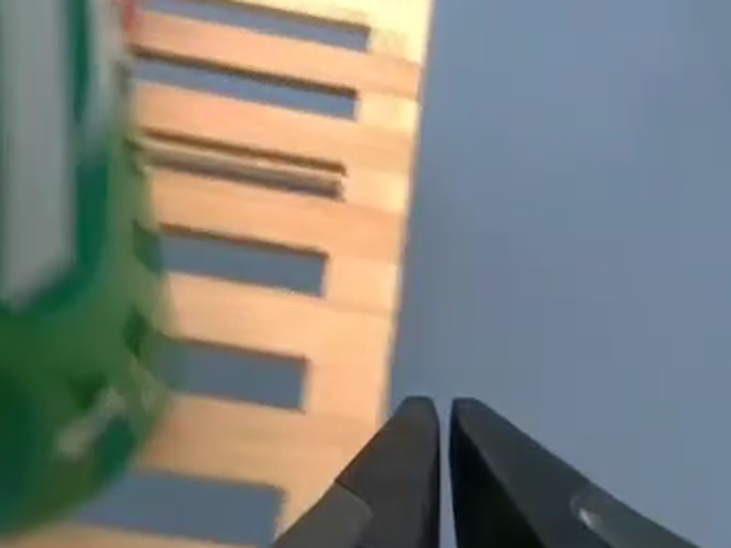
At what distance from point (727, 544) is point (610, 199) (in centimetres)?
21.0

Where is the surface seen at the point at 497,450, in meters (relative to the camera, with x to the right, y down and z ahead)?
(0.016, 0.022, 0.082)

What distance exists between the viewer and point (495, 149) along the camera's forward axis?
43.0 cm

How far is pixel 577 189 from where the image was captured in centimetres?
42.0

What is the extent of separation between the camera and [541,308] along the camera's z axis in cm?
36.3

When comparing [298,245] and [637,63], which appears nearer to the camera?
[298,245]

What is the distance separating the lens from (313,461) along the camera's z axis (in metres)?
0.123

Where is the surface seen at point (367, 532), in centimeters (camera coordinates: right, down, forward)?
(0.0, 2.5, 6.3)

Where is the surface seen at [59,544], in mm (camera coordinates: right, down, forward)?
(-50, 44, 108)

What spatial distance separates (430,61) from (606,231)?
0.550ft

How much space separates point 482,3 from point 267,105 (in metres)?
0.387

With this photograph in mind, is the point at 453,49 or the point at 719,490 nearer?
the point at 719,490

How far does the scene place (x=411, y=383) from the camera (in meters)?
0.325

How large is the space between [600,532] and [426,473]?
21 millimetres

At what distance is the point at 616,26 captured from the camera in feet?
1.700

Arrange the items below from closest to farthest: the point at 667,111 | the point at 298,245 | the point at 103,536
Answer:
the point at 103,536
the point at 298,245
the point at 667,111

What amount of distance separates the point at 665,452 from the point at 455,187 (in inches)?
7.40

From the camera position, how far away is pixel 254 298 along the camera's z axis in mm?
142

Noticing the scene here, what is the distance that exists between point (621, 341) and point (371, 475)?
1.024 feet

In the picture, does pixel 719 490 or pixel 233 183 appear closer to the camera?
pixel 233 183

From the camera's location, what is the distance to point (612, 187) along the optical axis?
1.394ft

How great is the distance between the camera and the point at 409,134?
0.582 feet

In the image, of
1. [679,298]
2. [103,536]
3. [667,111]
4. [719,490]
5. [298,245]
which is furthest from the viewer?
[667,111]
